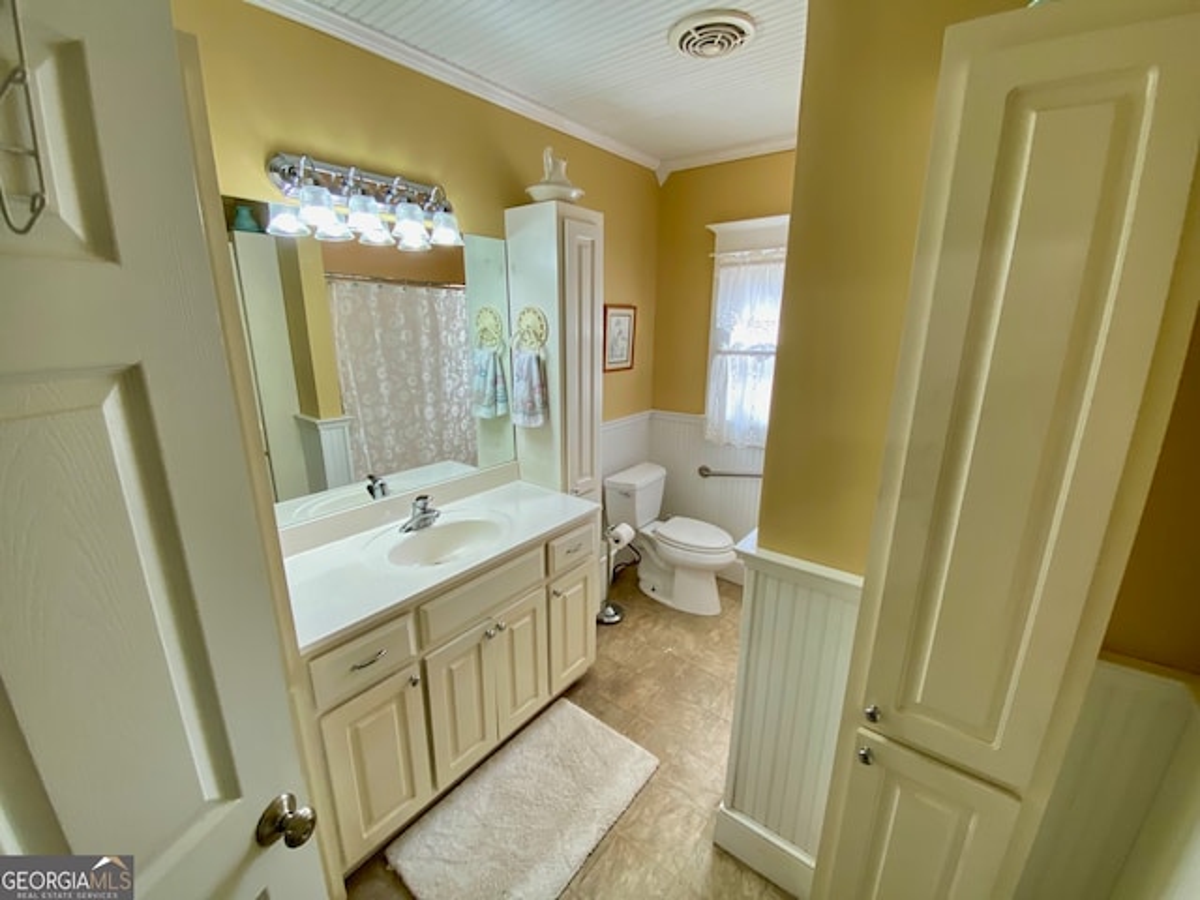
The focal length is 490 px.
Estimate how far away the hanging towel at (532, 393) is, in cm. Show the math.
Opposite edges: (530, 350), (530, 428)
Physical span ~ 33.4 cm
Apparent span = 428 - 350 = 78 px
Depth = focal length * physical span / apparent span = 490 * 33.4 / 78 = 209.8 cm
